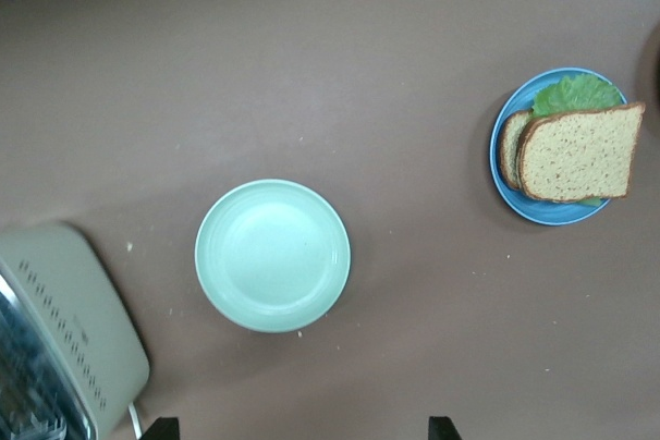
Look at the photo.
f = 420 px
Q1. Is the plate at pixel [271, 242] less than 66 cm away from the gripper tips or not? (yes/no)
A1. yes

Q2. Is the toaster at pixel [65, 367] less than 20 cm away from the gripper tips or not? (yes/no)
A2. no

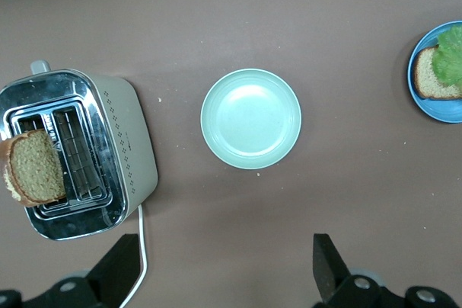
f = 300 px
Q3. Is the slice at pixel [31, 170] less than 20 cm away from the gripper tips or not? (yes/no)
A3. no

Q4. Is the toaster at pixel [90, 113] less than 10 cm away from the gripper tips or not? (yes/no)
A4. no

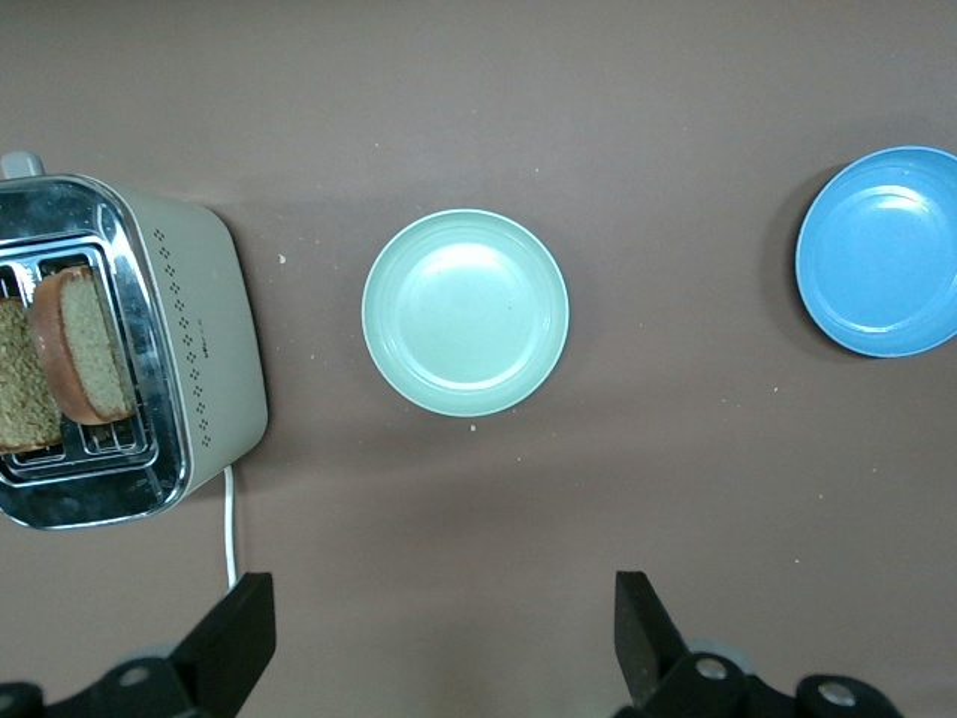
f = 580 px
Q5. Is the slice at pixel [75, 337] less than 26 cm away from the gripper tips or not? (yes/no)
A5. no

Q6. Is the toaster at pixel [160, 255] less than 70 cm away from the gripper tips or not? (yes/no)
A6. yes

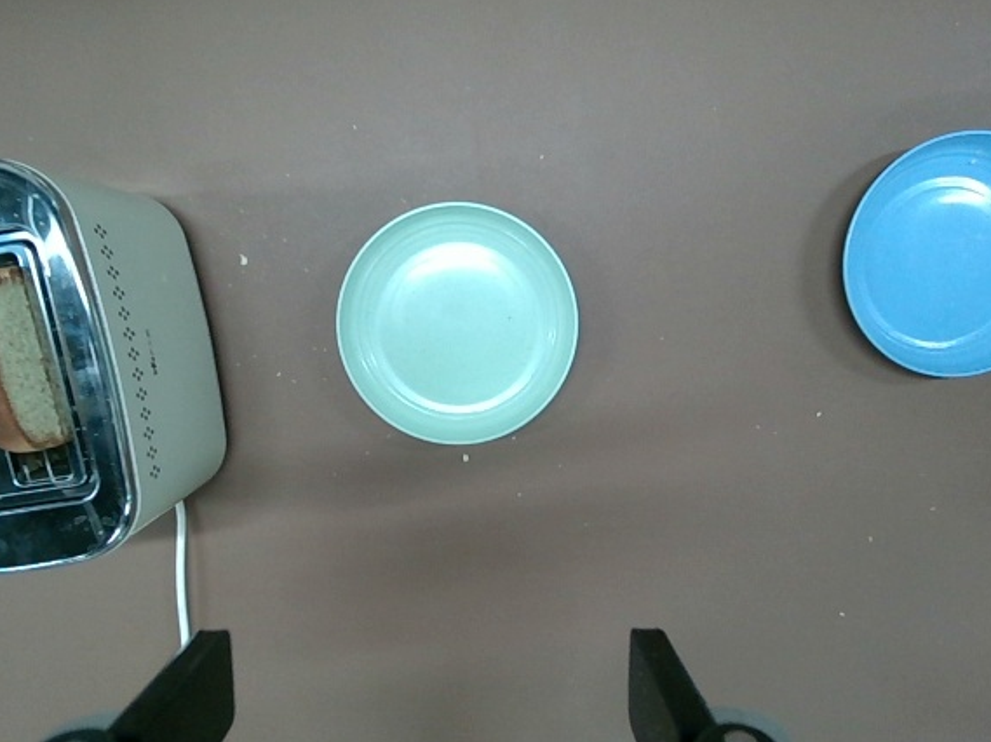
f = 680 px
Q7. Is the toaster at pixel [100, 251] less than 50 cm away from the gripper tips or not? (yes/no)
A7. yes

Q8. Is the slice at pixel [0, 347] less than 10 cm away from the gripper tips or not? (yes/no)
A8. no

